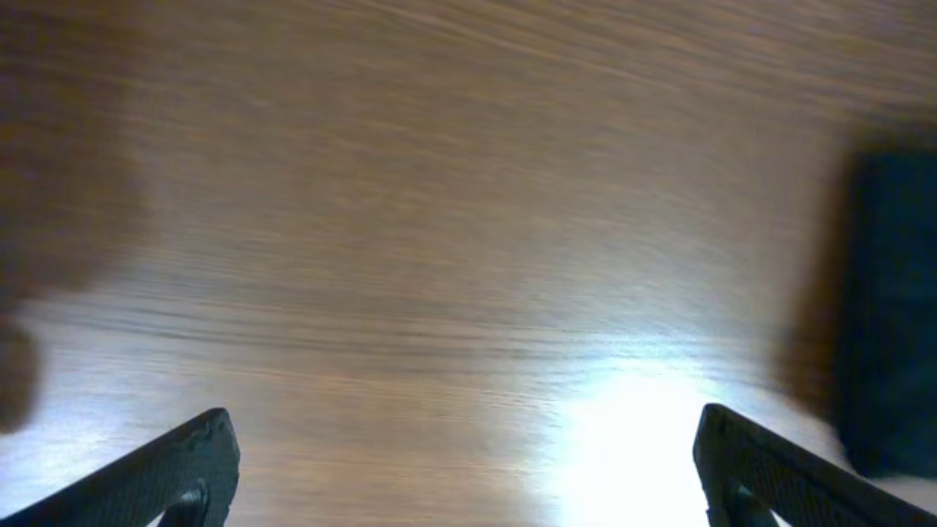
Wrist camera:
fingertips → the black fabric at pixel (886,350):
31.5 cm
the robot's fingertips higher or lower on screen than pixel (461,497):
higher
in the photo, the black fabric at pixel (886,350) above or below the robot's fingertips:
above
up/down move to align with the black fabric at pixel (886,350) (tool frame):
9.9 cm down
